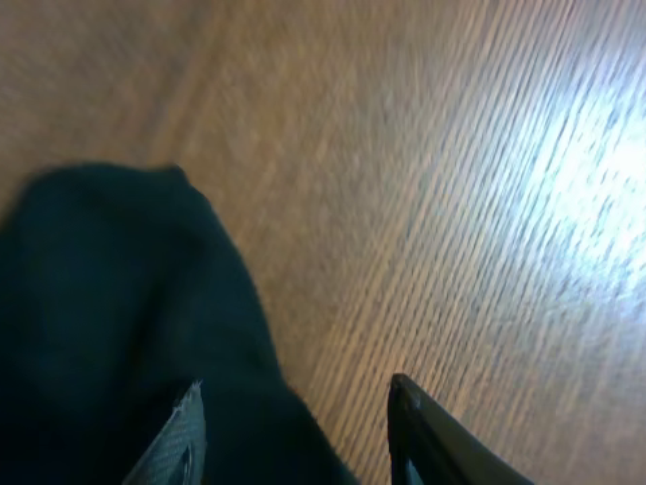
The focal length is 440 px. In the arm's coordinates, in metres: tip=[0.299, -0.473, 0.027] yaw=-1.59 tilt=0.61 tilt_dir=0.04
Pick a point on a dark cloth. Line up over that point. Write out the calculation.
Dark cloth: at (96, 311)
Going straight down, the gripper lands at: (299, 376)
Offset right in the picture ≈ -0.060 m
Offset up in the picture ≈ 0.018 m
Picture right, in the arm's axes = (cos(yaw), sin(yaw)) = (cos(-1.59), sin(-1.59)) = (-0.019, -1.000)
Picture up, in the arm's axes = (-sin(yaw), cos(yaw)) = (1.000, -0.019)
Move = offset right × picture right + offset up × picture up = -0.060 × (-0.019, -1.000) + 0.018 × (1.000, -0.019) = (0.019, 0.060) m
Goal = tip + move = (0.299, -0.473) + (0.019, 0.060) = (0.318, -0.413) m
Length of the move = √(0.019² + 0.060²) = 0.063 m
Already lined up (within 0.02 m)? 0.063 ≥ 0.02, so no
